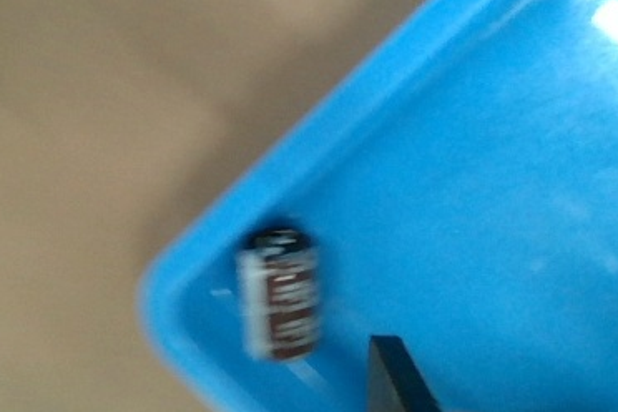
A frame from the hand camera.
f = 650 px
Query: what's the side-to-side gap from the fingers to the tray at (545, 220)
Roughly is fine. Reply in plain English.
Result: Probably 13 cm to the right.
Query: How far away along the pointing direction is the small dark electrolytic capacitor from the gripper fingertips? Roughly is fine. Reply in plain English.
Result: 9 cm more.
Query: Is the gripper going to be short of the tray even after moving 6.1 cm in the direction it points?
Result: yes
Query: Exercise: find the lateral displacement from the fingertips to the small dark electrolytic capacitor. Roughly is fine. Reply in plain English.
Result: Roughly 4 cm to the right.
